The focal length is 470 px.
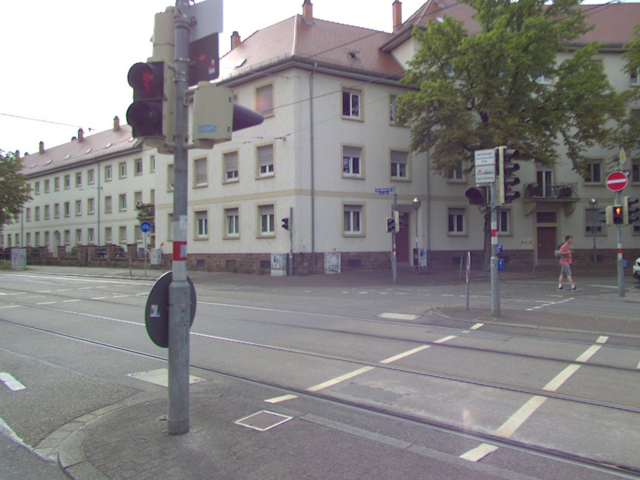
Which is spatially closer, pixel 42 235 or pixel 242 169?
pixel 242 169

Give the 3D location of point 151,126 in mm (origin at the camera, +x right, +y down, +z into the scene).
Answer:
(-1204, -792, 3376)

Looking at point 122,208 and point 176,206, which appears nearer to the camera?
point 176,206

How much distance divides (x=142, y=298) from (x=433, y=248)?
17.2 metres

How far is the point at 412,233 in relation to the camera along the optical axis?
26.9 meters

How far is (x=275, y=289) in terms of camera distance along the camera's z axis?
18.1m

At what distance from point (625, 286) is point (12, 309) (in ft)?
64.5

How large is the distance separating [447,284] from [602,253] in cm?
1493

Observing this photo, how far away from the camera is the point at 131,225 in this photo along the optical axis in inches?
1718

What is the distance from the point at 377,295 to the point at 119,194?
122ft

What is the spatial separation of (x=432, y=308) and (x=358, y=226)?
48.2ft

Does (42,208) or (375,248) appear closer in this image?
(375,248)

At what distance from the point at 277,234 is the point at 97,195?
31.5 metres

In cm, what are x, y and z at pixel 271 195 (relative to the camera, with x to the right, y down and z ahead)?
(-242, -218, 2394)

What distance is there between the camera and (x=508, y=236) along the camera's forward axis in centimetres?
2819

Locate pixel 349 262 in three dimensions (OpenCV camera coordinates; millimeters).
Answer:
(1543, 1117, 24645)

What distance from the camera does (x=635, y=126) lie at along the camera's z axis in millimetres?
29177

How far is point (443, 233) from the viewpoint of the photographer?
27.0 meters

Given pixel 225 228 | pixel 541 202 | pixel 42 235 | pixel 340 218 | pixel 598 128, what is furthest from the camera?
pixel 42 235

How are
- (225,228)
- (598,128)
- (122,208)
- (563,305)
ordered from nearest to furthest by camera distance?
(563,305) < (598,128) < (225,228) < (122,208)

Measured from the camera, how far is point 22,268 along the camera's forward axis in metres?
35.2

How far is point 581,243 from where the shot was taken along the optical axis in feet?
95.0

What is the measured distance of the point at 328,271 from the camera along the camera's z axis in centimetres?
2340
